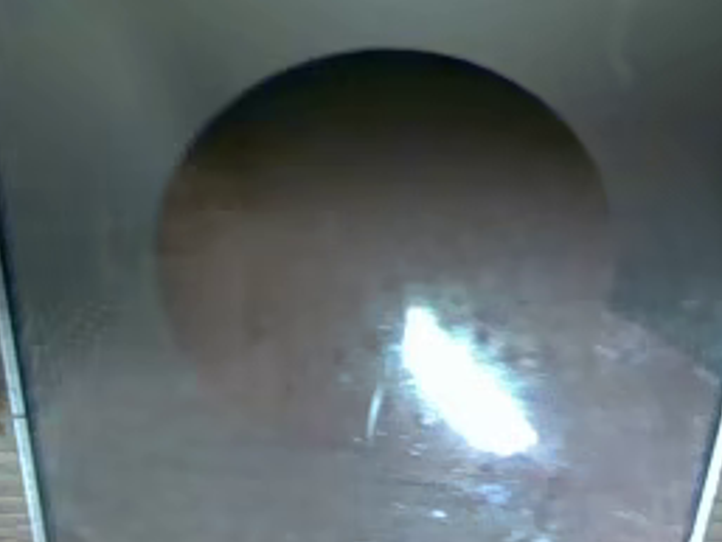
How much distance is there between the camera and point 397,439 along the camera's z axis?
114 millimetres

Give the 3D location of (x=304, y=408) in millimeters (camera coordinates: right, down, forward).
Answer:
(-7, 16, 111)

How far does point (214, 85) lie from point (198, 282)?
0.076 ft

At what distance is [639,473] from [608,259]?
0.109 feet

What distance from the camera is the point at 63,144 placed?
0.301ft

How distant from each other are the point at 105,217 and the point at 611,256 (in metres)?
0.055

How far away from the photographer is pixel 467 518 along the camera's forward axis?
4.77 inches

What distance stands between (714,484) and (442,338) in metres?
0.045

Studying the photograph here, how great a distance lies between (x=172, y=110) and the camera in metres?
0.090

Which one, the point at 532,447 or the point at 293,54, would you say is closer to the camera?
the point at 293,54

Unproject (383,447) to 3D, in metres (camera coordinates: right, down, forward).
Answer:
(0.003, 0.021, 0.114)

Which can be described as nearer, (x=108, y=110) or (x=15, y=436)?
(x=108, y=110)

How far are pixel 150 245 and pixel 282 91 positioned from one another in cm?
2.3

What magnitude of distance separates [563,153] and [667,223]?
0.015 meters

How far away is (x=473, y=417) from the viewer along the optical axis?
11.2 cm

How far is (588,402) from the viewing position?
112 mm

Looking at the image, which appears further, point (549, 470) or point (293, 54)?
point (549, 470)

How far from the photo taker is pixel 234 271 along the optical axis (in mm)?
100

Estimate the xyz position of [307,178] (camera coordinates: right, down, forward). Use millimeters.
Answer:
(-5, -10, 94)

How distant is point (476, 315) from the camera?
4.10 inches

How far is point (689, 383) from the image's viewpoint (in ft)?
0.365
